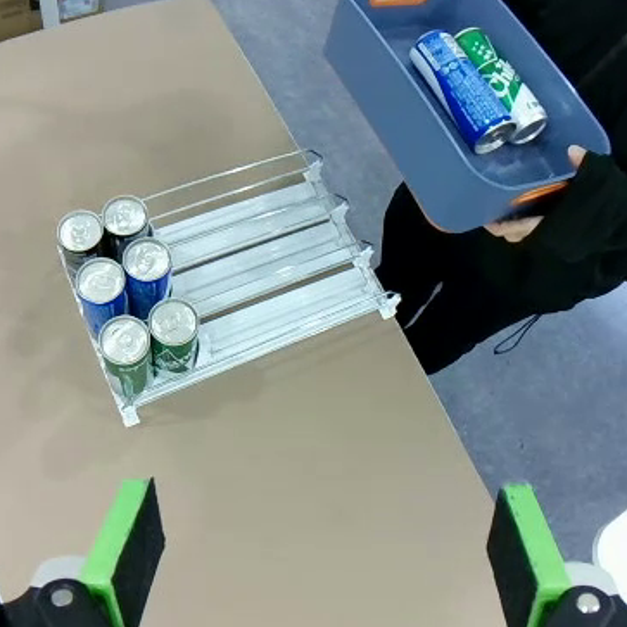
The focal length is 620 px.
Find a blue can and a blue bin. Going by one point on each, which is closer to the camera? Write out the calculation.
Blue can: at (99, 284), depth ≈ 61.4 cm
Blue bin: at (463, 189), depth ≈ 52.6 cm
Compare the depths: 52.6 < 61.4
Closer: blue bin
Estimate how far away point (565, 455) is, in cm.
182.5
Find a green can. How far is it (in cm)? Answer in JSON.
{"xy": [121, 339], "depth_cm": 59.8}
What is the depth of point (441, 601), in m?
0.700
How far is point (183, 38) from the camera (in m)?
0.942
